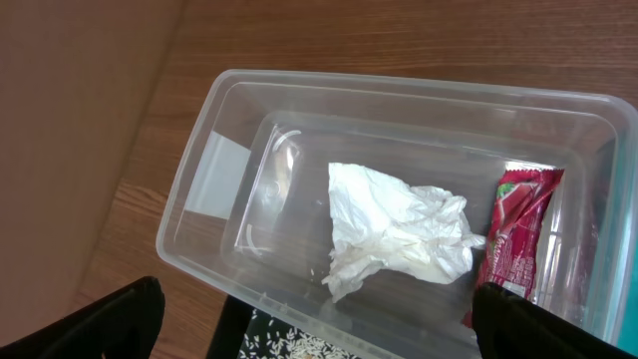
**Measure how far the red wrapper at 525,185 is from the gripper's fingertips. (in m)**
about 0.23 m

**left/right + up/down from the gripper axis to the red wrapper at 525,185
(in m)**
right 0.16 m and down 0.04 m

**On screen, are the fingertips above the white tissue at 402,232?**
no

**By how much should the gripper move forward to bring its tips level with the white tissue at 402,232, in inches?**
about 6 in

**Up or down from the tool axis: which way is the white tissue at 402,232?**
down

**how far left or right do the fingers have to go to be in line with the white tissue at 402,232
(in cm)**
right 7 cm

